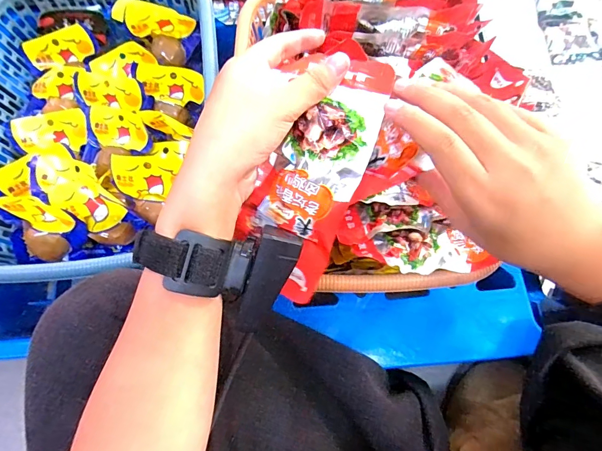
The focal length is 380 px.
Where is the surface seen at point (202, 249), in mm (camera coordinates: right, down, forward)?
(-56, 14, 215)

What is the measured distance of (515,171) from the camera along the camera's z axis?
0.673ft

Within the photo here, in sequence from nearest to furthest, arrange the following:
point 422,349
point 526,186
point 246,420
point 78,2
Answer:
point 526,186 < point 246,420 < point 422,349 < point 78,2

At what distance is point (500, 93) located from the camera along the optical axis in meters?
0.342

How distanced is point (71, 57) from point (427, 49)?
1.342ft

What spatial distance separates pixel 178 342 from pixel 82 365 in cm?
8.1

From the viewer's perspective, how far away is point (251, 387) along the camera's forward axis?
0.298 m

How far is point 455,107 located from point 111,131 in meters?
0.367

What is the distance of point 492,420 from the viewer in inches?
15.79

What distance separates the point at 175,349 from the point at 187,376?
0.019 metres

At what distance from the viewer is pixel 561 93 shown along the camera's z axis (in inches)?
18.37

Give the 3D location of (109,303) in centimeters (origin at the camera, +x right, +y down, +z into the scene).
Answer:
(-13.3, 5.4, 26.0)

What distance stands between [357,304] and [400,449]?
5.31 inches

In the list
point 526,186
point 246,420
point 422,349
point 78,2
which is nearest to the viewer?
point 526,186

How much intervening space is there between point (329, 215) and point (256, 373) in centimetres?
14.3

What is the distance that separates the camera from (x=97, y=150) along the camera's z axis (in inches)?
16.57

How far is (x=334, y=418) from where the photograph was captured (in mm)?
329

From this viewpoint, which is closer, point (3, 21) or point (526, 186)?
point (526, 186)

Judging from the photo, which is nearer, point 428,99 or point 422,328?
point 428,99

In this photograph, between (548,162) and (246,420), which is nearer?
(548,162)

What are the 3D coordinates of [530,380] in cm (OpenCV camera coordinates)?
(21.4, 14.5, 35.0)

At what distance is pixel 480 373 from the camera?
1.468ft

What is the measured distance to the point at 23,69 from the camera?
44.2 cm
